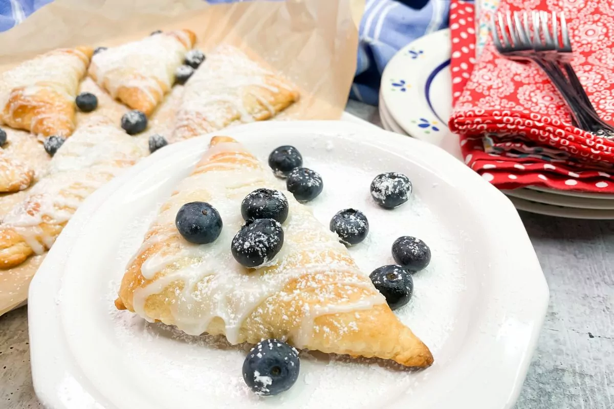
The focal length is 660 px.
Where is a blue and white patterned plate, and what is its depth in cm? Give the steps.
Location: (421, 90)
Edges: (417, 40), (426, 140)
Apparent size = sqrt((426 - 417)^2 + (140 - 40)^2) = 100 px
True size: about 7.3 cm
Depth = focal length * true size / apparent size = 660 * 7.3 / 100 = 48.2 cm
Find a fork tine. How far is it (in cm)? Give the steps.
Location: (555, 30)
Edges: (553, 12), (556, 49)
Apparent size = sqrt((556 - 553)^2 + (49 - 12)^2) = 37 px
True size: about 2.7 cm
Depth = focal length * true size / apparent size = 660 * 2.7 / 37 = 48.2 cm
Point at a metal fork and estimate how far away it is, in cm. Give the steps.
Location: (527, 53)
Edges: (494, 15), (586, 126)
Apparent size = sqrt((586 - 494)^2 + (126 - 15)^2) = 144 px
True size: about 10.1 cm
Depth = focal length * true size / apparent size = 660 * 10.1 / 144 = 46.3 cm
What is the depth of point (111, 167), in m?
0.447
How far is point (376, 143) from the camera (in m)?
0.409
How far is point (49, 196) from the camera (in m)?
0.421
